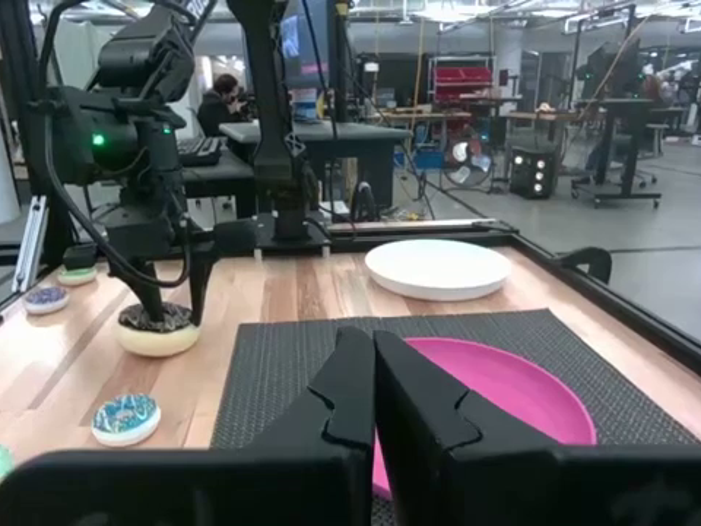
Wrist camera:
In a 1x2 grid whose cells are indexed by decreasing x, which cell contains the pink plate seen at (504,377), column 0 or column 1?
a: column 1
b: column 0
b: column 0
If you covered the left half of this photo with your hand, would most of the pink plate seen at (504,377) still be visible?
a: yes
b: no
a: yes
